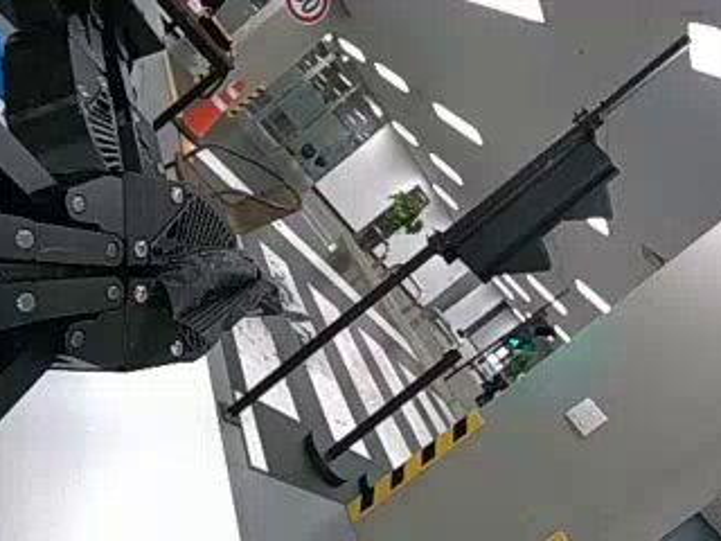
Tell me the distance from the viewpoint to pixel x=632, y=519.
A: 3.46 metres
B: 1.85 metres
B
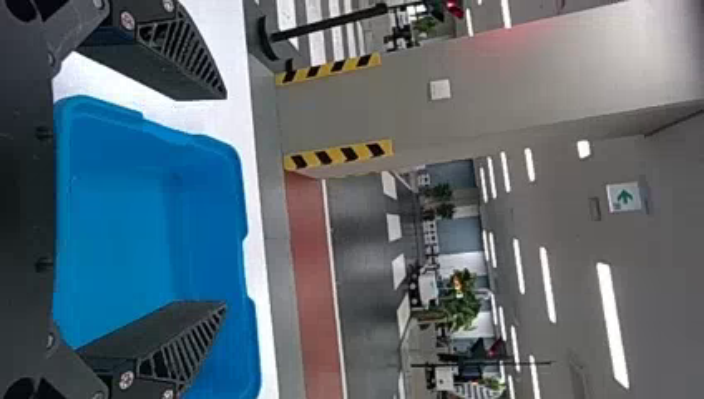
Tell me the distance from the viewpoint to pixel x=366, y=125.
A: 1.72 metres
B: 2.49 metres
B
